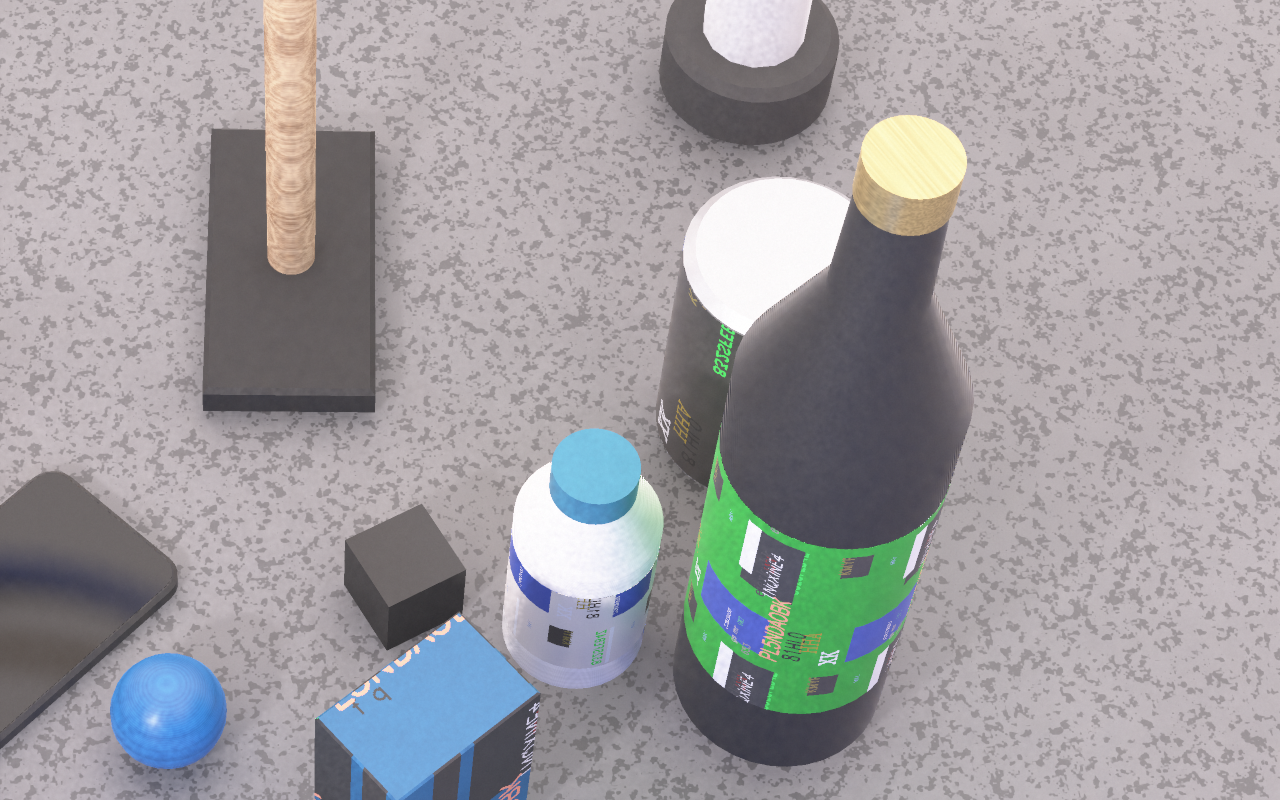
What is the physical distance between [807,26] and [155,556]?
34.4 centimetres

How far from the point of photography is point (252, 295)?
116.6cm

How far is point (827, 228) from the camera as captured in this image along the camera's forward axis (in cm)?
108.9

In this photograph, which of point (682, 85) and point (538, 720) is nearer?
point (538, 720)

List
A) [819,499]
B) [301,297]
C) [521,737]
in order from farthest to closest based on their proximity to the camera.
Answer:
[301,297]
[521,737]
[819,499]

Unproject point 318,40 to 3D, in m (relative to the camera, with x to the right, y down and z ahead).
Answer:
(-0.131, -0.147, 1.258)

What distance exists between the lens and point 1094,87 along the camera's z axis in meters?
1.282

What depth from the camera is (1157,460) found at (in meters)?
1.180

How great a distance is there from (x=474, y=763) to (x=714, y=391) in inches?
7.07

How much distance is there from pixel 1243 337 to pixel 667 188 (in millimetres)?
236

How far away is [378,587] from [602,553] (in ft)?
0.304

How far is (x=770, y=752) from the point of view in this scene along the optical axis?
1084mm

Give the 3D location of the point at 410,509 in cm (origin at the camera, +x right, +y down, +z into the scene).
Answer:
(-8.2, 3.9, 110.1)

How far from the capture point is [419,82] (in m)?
1.250

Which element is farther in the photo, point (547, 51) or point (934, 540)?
point (547, 51)

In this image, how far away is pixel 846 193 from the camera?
4.063 feet

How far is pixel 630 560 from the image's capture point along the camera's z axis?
1.041 metres

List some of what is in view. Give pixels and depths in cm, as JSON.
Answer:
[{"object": "ball", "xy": [168, 711], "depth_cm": 104.0}, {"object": "bottle", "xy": [582, 562], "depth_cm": 103.6}]
